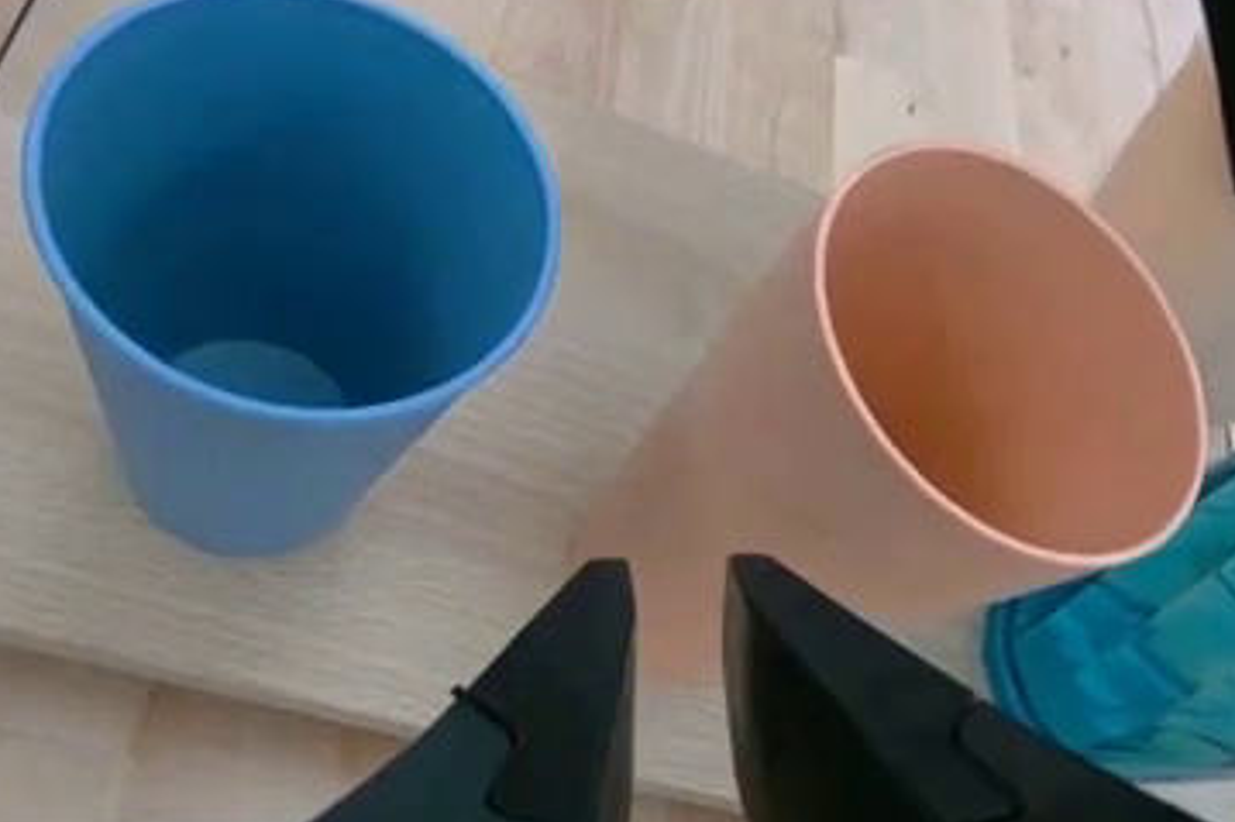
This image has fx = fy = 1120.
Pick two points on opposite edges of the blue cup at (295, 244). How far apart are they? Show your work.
Actual size ~ 8.0 cm
Edge pixels: (75, 330), (540, 150)
Size in the image = sqrt((540 - 75)**2 + (330 - 150)**2) = 499 px
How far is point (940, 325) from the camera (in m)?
0.223
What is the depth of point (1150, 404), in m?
0.193
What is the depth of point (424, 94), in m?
0.198
